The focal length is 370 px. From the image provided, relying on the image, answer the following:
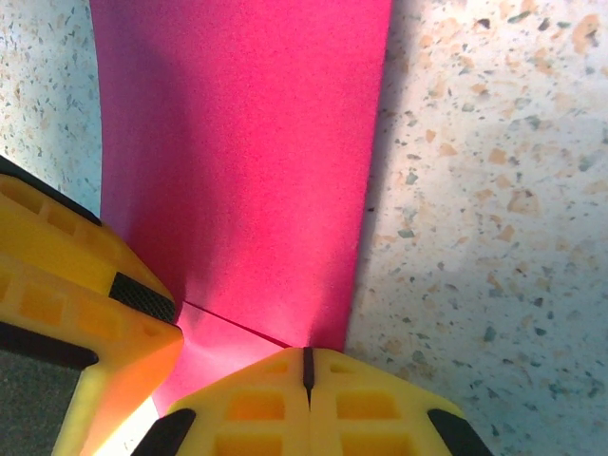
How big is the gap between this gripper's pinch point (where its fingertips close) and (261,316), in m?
0.02

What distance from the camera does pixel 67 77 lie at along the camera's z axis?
127 millimetres

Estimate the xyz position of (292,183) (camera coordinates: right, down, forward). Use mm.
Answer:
(-3, -12, 90)

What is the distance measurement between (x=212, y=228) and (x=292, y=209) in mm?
27

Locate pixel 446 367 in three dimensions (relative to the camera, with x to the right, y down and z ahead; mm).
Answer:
(30, 29, 80)

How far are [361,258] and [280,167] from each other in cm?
2.9

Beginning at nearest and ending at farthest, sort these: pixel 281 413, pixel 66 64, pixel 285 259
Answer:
pixel 281 413 < pixel 285 259 < pixel 66 64

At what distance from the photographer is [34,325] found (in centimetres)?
6.5

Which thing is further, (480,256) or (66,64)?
(66,64)

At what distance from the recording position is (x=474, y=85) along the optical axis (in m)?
0.07

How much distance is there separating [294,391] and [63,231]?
0.258 feet

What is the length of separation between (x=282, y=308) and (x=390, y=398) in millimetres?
37

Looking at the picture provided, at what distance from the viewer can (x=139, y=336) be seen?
87mm

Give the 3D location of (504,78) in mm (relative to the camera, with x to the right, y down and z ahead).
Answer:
(37, -28, 68)

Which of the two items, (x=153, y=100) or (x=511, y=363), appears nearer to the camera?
(x=511, y=363)

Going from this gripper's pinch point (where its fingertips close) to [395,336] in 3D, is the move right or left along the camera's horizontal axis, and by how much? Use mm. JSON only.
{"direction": "right", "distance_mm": 19}

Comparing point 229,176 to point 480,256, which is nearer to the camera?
point 480,256

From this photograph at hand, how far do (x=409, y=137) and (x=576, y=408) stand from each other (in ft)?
0.20

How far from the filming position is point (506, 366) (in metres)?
0.07

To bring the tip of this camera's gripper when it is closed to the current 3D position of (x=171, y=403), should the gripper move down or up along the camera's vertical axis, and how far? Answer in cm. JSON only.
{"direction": "down", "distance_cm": 2.2}

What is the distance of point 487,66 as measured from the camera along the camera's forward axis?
0.07 meters

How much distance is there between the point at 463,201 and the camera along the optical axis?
7.4cm

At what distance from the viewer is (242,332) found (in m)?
0.10

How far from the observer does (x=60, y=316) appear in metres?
0.07

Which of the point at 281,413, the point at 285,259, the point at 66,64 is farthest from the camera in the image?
the point at 66,64

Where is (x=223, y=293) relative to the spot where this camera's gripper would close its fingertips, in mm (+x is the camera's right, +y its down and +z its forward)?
(-25, -17, 13)

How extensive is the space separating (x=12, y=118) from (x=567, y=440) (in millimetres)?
202
